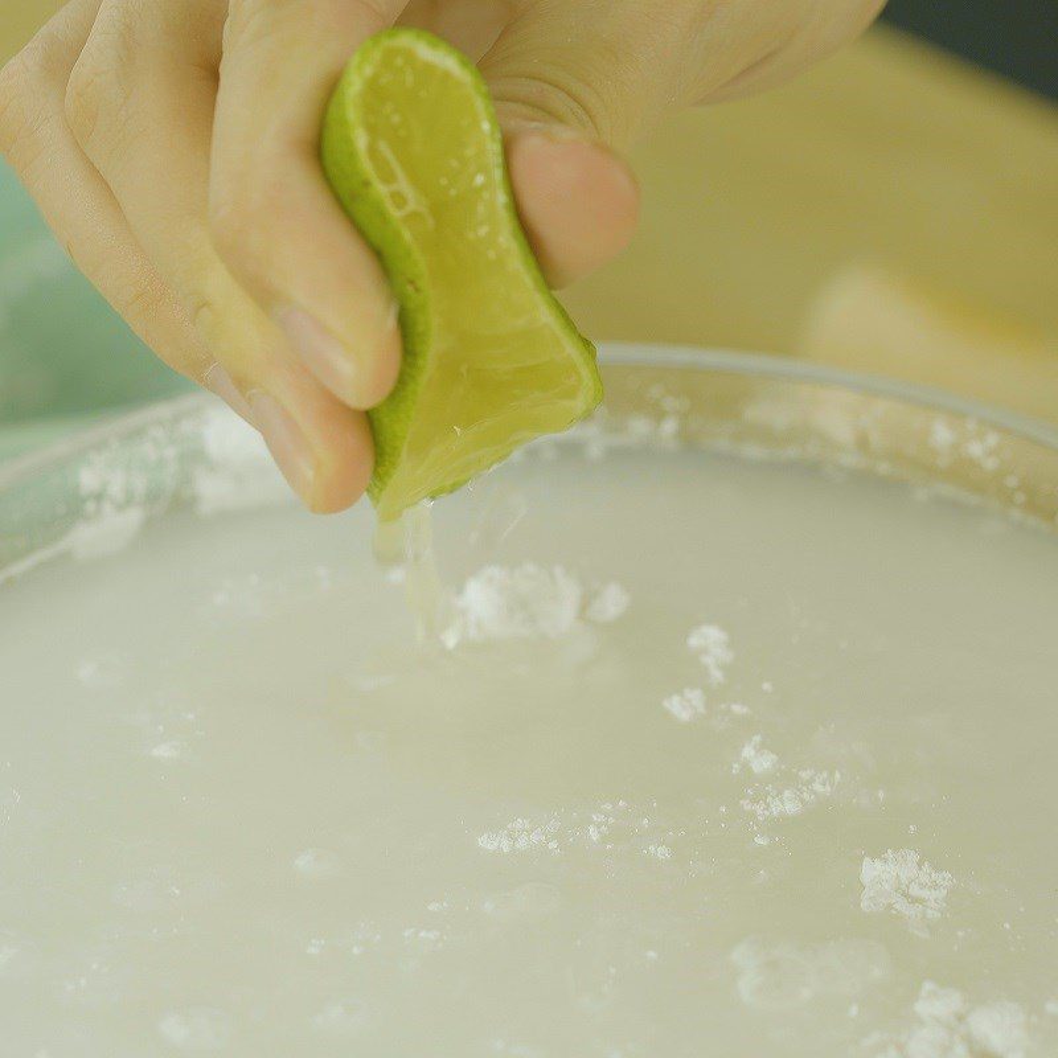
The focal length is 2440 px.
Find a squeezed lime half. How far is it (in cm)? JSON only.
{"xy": [450, 271], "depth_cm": 25.8}
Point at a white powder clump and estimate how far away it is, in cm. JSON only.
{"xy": [528, 605], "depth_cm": 31.0}
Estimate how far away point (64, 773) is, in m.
0.285
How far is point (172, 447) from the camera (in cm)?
33.8
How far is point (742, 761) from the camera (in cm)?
28.4
